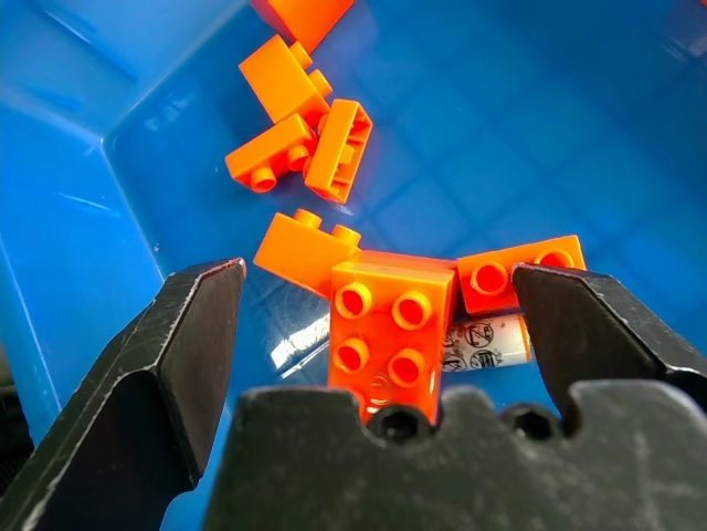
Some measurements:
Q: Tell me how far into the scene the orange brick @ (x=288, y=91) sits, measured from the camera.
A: 5.9 in
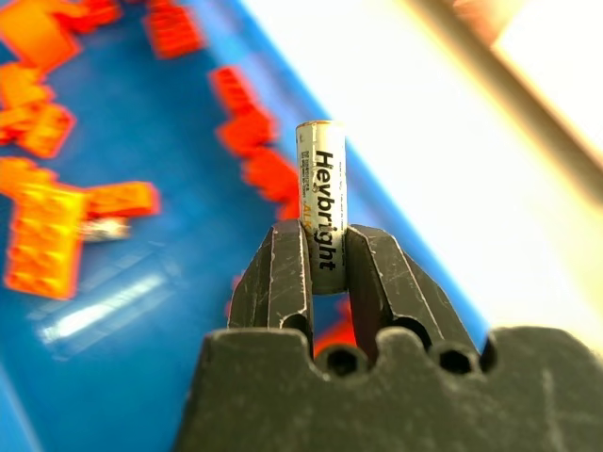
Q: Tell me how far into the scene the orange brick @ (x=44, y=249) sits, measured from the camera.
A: 7.5 in
